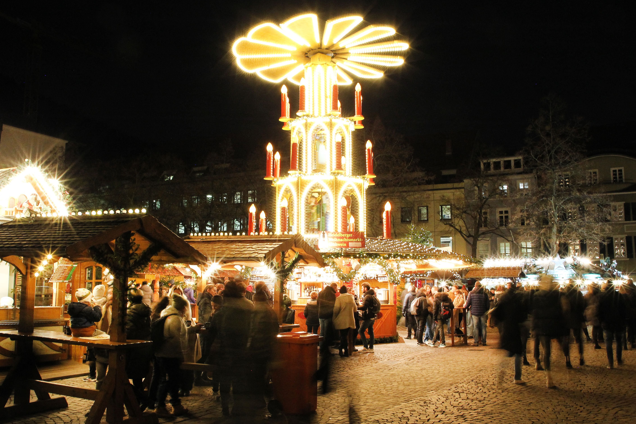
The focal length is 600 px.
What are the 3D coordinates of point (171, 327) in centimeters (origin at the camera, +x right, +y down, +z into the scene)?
(-196, 153, 798)

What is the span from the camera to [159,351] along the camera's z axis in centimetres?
799

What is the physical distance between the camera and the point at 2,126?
26463 millimetres

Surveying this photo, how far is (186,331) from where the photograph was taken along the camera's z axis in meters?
8.56

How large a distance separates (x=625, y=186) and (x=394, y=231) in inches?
748

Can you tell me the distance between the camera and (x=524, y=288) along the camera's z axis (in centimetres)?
2671

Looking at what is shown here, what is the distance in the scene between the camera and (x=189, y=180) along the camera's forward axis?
130 feet

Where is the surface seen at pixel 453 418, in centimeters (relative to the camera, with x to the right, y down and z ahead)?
(176, 268, 780)

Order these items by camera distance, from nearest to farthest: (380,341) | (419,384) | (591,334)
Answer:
(419,384)
(380,341)
(591,334)

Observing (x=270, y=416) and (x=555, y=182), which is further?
(x=555, y=182)

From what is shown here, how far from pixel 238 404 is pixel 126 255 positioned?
2.47 metres

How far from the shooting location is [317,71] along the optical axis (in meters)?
22.1

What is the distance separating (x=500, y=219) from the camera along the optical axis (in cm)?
4858

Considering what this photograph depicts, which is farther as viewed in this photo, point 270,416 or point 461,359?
point 461,359

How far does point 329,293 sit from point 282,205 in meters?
9.11

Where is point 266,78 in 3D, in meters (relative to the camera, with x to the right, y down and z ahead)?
(-2.08, -5.37, 24.23)

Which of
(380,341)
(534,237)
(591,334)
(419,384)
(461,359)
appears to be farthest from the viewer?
(534,237)

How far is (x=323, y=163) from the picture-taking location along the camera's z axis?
2332 cm

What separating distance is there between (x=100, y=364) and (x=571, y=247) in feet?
122

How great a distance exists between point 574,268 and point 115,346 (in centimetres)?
2612

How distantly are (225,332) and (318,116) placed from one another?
51.5 ft

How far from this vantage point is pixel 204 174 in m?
47.4

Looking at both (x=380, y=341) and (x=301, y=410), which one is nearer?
(x=301, y=410)
